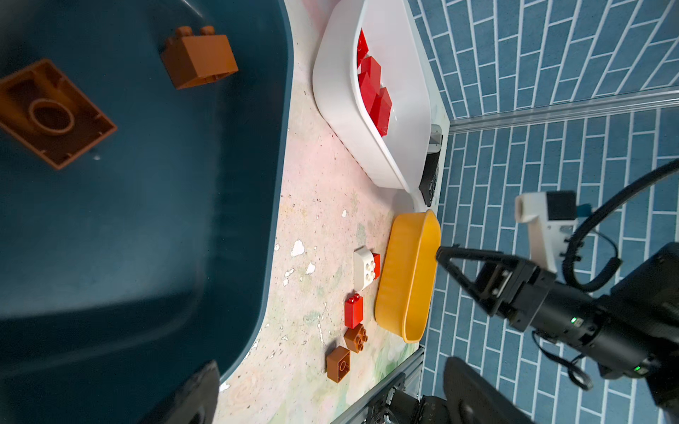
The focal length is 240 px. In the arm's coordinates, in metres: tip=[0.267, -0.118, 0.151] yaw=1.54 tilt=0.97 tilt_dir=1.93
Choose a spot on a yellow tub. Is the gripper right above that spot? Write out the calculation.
Yellow tub: pixel (408, 272)
Going straight down, the gripper lands at: (175, 288)
Offset right in the picture ≈ 0.346 m
Offset up in the picture ≈ -0.068 m (as if seen from straight overhead; perspective puts the point's pixel above the landing spot)
Picture right, in the arm's axes = (cos(yaw), sin(yaw)) = (cos(1.54), sin(1.54)) = (0.031, 1.000)
Picture up, in the arm's axes = (-sin(yaw), cos(yaw)) = (-1.000, 0.031)
Move = offset right × picture right + offset up × picture up = 0.346 × (0.031, 1.000) + (-0.068) × (-1.000, 0.031) = (0.079, 0.344) m
New position = tip + move = (0.267, -0.118) + (0.079, 0.344) = (0.346, 0.226) m
Distance to move = √(0.079² + 0.344²) = 0.353 m
Lined up (within 0.02 m)? 0.353 ≥ 0.02, so no
